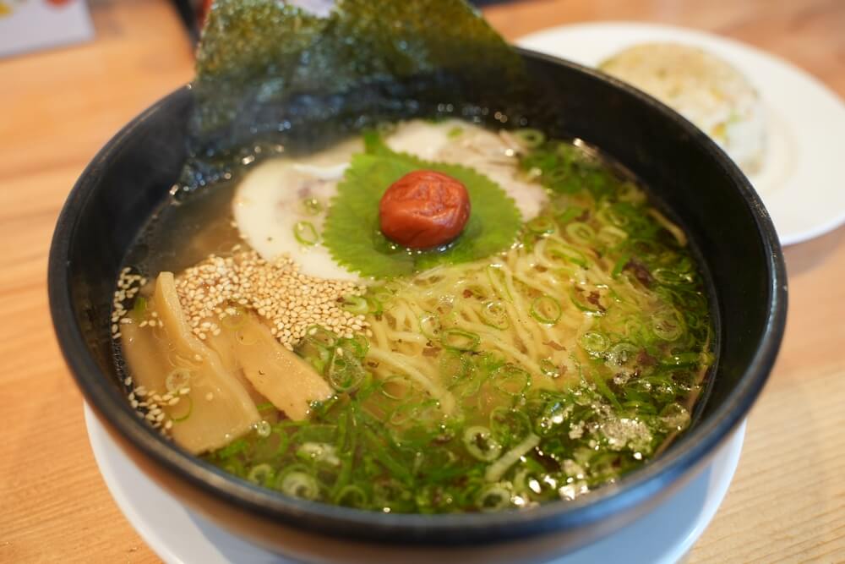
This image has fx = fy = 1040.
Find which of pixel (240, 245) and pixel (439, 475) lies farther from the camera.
Pixel (240, 245).
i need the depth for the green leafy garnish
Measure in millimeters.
308mm.
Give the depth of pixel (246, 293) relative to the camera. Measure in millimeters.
296mm.
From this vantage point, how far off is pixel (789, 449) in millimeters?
292mm.
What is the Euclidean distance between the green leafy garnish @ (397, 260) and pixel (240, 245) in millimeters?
48mm.
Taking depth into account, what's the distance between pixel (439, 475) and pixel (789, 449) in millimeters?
107mm.
